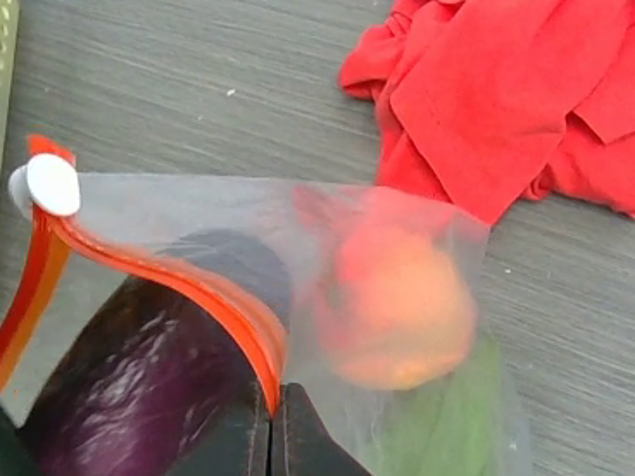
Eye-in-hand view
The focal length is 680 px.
What's the camera's distance to the surface at (190, 152)? Roughly is fine. Reply in plain English.
It's roughly 45 cm from the lens.
What's the camera's distance to the surface at (470, 197)? Roughly is fine. Reply in plain English.
It's roughly 39 cm from the lens.
What's the camera's distance to the surface at (147, 331)? Roughly is fine. Reply in plain English.
It's roughly 16 cm from the lens.
What's the camera's distance to the surface at (575, 219)? Roughly is fine. Reply in plain English.
It's roughly 41 cm from the lens.
What's the camera's distance to the surface at (549, 68)? Roughly is fine. Reply in plain English.
It's roughly 36 cm from the lens.
What's the camera's distance to the surface at (604, 0)? Roughly is fine. Reply in plain English.
It's roughly 35 cm from the lens.
